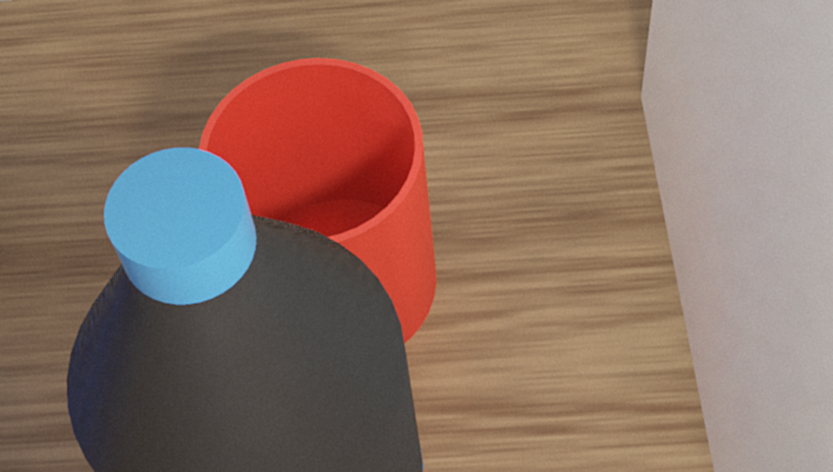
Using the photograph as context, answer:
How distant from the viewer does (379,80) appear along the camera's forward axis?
0.581 m

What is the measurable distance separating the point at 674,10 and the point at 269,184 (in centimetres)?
18.8

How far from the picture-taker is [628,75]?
705 millimetres

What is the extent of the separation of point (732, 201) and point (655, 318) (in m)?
0.136

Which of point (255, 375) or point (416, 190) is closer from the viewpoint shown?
point (255, 375)

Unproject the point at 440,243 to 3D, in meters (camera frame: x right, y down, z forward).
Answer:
(0.011, 0.003, 0.664)

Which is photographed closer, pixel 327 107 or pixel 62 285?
pixel 327 107

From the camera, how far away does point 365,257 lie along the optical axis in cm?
56.2

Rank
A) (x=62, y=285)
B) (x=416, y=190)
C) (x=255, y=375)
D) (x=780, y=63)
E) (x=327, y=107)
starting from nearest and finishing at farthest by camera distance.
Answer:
(x=255, y=375), (x=780, y=63), (x=416, y=190), (x=327, y=107), (x=62, y=285)

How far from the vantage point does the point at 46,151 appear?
70.3 cm

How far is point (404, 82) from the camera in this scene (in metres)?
0.711

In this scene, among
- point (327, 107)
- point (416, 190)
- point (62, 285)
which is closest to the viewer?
point (416, 190)

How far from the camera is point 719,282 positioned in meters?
0.550

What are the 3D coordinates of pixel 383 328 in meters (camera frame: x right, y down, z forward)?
(-0.008, 0.023, 0.374)

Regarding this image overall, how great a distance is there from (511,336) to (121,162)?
20.5 cm

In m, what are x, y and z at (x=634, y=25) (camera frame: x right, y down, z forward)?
(0.106, -0.103, 0.720)

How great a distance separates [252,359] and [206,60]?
1.348 feet

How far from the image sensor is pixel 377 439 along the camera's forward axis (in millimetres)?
367

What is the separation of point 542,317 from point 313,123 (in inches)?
5.11

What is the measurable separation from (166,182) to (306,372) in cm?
5.9

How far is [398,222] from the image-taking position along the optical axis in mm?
560

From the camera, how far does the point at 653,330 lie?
636 mm
